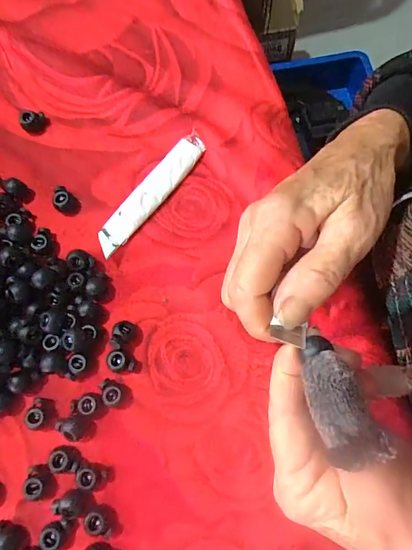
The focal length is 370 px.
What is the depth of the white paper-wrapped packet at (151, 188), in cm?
27.3
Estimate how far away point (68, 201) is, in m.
0.266
